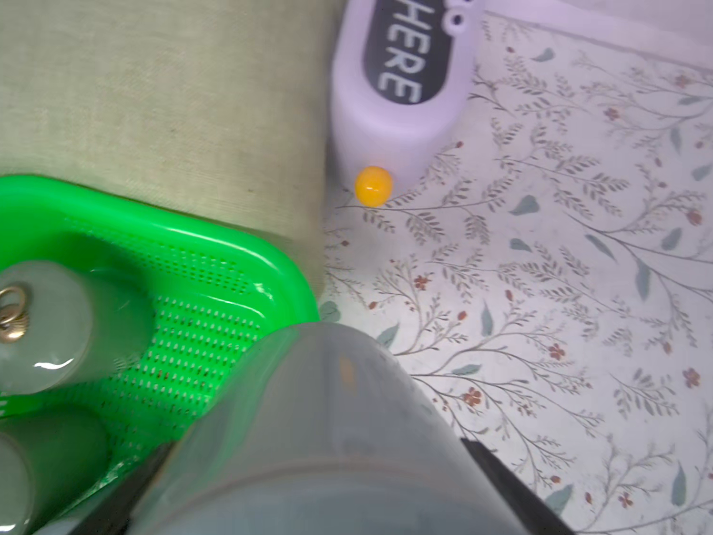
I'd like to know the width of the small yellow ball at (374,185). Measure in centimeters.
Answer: 3.0 cm
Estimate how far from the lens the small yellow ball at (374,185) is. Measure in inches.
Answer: 9.9 in
